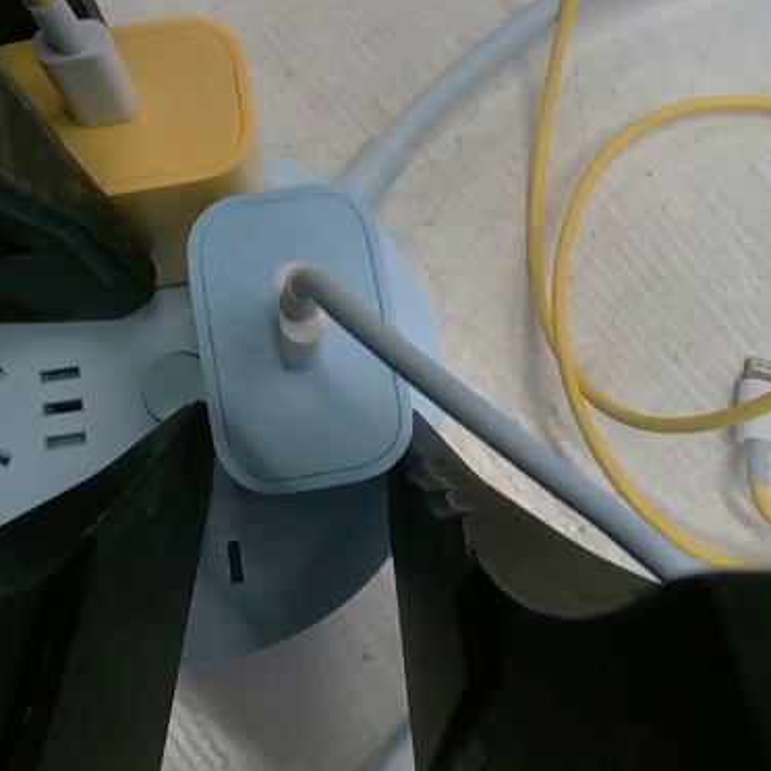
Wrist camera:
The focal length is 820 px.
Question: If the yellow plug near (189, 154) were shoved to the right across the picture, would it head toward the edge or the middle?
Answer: The middle.

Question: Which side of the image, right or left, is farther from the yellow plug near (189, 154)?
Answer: Right.

